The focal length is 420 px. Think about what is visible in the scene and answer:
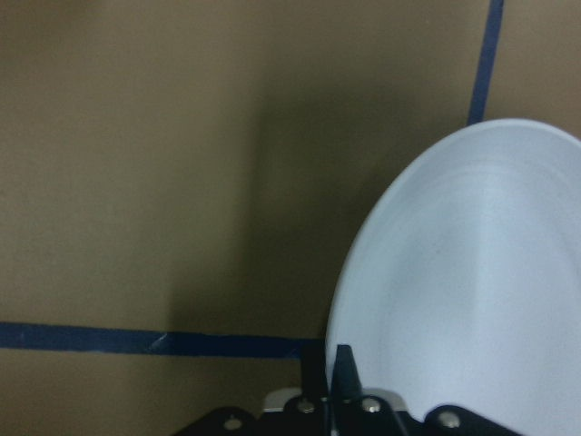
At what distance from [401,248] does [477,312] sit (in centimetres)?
5.9

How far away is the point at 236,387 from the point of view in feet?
0.628

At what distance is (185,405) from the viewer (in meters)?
0.184

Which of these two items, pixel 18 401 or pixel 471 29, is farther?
pixel 471 29

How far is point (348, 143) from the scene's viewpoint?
200 millimetres

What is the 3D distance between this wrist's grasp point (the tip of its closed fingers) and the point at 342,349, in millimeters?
15

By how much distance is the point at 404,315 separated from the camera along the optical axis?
0.201 meters

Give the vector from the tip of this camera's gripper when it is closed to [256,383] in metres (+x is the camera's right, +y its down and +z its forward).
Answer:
(-0.029, 0.018, 0.034)

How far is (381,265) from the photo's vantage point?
19.3 cm

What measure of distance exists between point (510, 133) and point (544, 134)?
0.058 ft

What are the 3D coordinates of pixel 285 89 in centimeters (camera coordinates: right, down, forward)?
(-0.3, -5.8, 18.7)

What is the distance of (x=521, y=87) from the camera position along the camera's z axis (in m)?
0.234

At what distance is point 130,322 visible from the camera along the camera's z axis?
0.568 ft

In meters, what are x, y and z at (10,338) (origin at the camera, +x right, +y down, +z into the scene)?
(-0.107, 0.045, 0.159)

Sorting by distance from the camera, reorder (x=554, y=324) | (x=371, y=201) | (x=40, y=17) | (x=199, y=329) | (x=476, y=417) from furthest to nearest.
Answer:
(x=554, y=324) → (x=371, y=201) → (x=199, y=329) → (x=40, y=17) → (x=476, y=417)

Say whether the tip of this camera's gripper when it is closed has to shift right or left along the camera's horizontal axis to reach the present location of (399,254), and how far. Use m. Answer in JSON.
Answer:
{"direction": "right", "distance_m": 0.038}

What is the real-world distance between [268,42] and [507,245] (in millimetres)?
157

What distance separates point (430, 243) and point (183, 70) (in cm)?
13.7

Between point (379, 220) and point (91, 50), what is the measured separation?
133 mm

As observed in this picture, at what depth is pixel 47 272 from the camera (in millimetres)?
161

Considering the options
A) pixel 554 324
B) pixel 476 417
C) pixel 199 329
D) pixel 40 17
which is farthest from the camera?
pixel 554 324

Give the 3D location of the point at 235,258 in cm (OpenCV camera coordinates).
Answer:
(-2.5, 1.7, 18.6)

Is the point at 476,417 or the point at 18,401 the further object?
the point at 18,401

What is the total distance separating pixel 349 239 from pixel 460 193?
0.059 m

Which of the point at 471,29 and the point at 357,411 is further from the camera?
the point at 471,29

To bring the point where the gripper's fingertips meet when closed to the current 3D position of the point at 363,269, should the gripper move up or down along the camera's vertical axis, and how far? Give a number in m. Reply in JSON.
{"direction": "up", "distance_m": 0.035}

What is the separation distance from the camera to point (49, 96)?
0.156 metres
